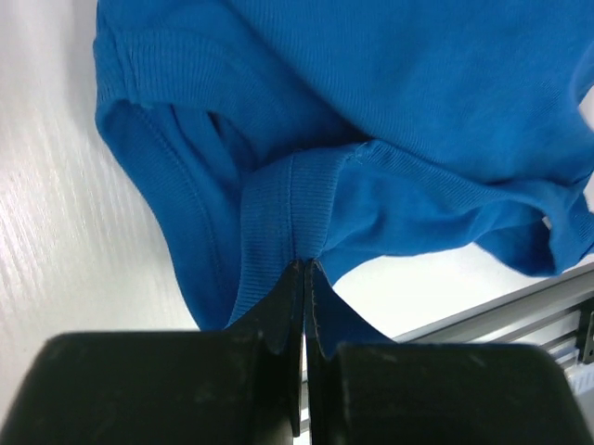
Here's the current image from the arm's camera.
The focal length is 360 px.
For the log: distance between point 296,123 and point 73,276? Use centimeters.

12 centimeters.

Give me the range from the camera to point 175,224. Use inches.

7 inches.

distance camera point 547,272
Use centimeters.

25 centimeters.

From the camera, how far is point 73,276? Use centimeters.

16 centimeters.

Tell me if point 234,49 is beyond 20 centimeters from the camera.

No.

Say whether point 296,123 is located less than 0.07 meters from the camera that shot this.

No.

